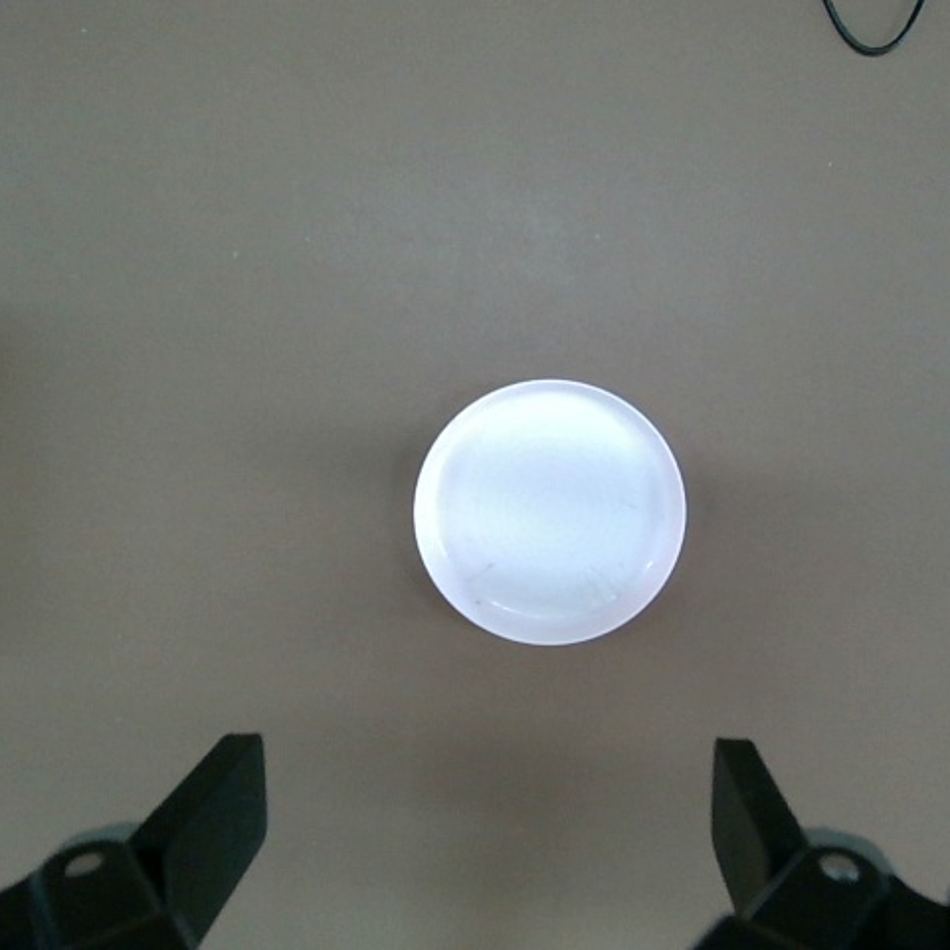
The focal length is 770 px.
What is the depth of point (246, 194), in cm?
50.0
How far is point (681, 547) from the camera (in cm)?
54.3
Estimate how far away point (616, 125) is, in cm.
49.5
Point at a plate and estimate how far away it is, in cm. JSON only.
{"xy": [549, 493], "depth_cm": 52.7}
